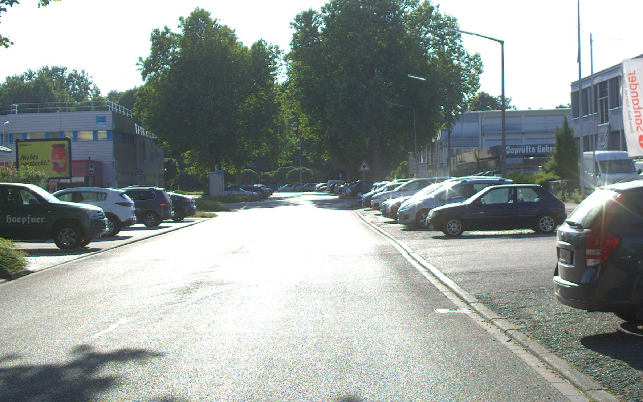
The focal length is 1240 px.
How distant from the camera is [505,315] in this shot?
1531cm

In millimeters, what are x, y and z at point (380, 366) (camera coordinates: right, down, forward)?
(532, 1480, 11201)

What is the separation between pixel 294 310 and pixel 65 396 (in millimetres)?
7143

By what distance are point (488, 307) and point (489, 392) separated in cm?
701

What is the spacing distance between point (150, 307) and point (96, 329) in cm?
250

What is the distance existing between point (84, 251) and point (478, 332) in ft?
67.2

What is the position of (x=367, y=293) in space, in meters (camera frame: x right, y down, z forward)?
(0.69, 1.39, 18.65)

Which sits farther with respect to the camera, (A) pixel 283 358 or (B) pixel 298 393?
(A) pixel 283 358

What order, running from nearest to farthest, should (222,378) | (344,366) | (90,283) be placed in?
(222,378) < (344,366) < (90,283)

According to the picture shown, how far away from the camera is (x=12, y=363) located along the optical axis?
1141 centimetres

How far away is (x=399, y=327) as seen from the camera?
47.0ft

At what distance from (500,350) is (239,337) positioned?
9.12 feet

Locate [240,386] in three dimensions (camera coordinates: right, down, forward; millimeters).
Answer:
(-634, 1450, 9770)

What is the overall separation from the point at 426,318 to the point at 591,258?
4251mm

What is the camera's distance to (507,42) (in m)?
62.4

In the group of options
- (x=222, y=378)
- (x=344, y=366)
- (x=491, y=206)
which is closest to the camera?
(x=222, y=378)

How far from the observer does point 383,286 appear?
19969mm

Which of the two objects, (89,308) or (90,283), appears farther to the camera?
(90,283)

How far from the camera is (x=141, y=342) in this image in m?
12.6

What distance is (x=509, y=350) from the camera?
12172mm

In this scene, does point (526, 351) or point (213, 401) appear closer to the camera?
point (213, 401)

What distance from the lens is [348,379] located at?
33.4 ft

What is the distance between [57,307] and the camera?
56.1 feet
